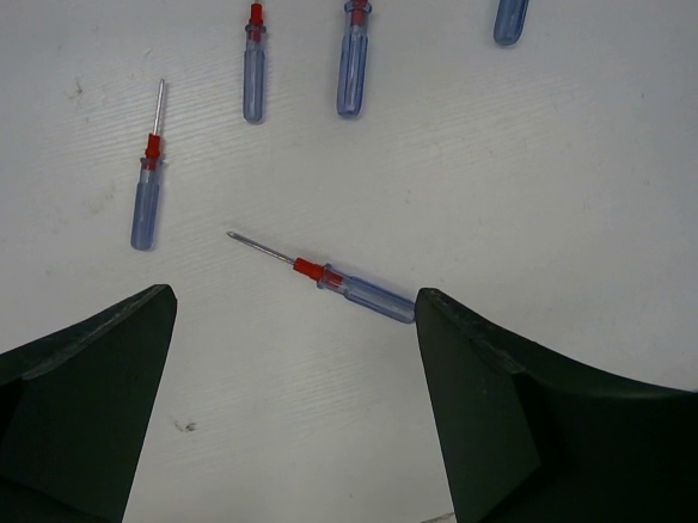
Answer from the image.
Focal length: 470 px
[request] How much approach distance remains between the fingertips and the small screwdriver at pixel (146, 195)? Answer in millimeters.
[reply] 163 millimeters.
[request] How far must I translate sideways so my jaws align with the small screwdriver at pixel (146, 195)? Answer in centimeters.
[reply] 11.7 centimeters to the left.
